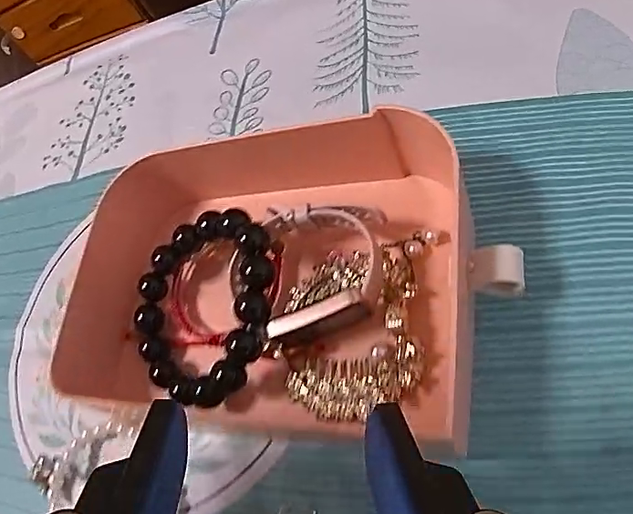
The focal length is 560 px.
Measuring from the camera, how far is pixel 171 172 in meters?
0.281

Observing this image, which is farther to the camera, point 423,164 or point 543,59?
point 543,59

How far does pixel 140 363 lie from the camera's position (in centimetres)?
26.6

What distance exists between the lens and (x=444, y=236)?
0.789ft

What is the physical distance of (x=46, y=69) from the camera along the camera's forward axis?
47.3 centimetres

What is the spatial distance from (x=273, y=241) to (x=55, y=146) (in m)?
0.251

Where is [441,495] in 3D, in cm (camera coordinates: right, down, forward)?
(2.1, 4.0, 8.6)

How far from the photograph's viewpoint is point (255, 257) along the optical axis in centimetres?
22.7

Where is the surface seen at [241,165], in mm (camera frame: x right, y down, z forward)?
(-37, -45, 271)

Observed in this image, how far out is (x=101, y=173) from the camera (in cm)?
35.5

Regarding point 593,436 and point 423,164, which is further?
point 423,164

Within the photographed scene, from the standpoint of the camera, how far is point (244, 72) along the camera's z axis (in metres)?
0.349

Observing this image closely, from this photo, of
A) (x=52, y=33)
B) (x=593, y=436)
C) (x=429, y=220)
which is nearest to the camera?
(x=593, y=436)

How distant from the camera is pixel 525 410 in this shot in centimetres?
19.8

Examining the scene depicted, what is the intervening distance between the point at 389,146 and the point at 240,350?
110 millimetres

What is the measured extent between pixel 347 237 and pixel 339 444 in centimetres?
9.3

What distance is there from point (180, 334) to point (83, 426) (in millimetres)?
75

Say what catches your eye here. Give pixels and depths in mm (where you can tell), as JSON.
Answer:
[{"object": "white clip", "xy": [497, 271], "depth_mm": 196}, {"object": "pearl necklace", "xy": [77, 442]}, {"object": "black bead bracelet", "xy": [201, 387]}, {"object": "pink tray", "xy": [461, 296], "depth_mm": 184}]
